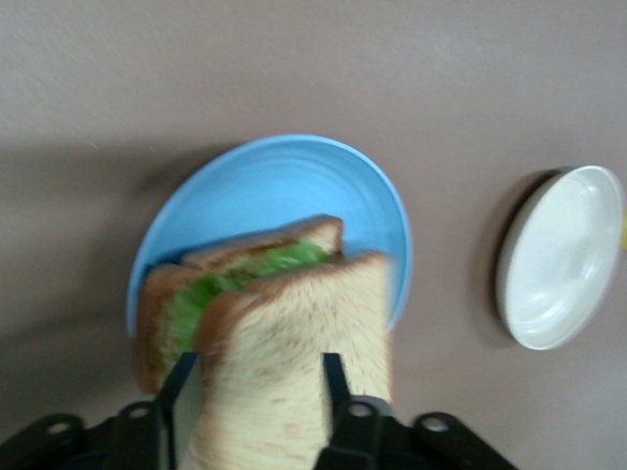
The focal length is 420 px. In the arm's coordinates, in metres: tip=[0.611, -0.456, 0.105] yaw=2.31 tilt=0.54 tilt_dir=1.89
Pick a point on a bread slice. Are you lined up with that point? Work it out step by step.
Bread slice: pixel (265, 335)
Going straight down, the gripper lands at: (251, 361)
Error right in the picture ≈ 0.009 m
Error up in the picture ≈ 0.008 m
Picture right, in the arm's axes = (cos(yaw), sin(yaw)) = (cos(2.31), sin(2.31)) = (-0.674, 0.739)
Picture up, in the arm's axes = (-sin(yaw), cos(yaw)) = (-0.739, -0.674)
Move = error right × picture right + error up × picture up = 0.009 × (-0.674, 0.739) + 0.008 × (-0.739, -0.674) = (-0.012, 0.001) m
Goal = tip + move = (0.611, -0.456) + (-0.012, 0.001) = (0.599, -0.455) m
Distance to move = √((-0.012)² + 0.001²) = 0.012 m
Lined up (within 0.02 m)? 0.012 < 0.02, so yes
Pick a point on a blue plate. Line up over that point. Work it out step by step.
Blue plate: pixel (273, 182)
Going straight down, the gripper lands at: (251, 361)
Error right in the picture ≈ 0.061 m
Error up in the picture ≈ 0.050 m
Picture right, in the arm's axes = (cos(yaw), sin(yaw)) = (cos(2.31), sin(2.31)) = (-0.674, 0.739)
Picture up, in the arm's axes = (-sin(yaw), cos(yaw)) = (-0.739, -0.674)
Move = error right × picture right + error up × picture up = 0.061 × (-0.674, 0.739) + 0.050 × (-0.739, -0.674) = (-0.078, 0.011) m
Goal = tip + move = (0.611, -0.456) + (-0.078, 0.011) = (0.533, -0.445) m
Distance to move = √((-0.078)² + 0.011²) = 0.079 m
Already lined up (within 0.02 m)? 0.079 ≥ 0.02, so no
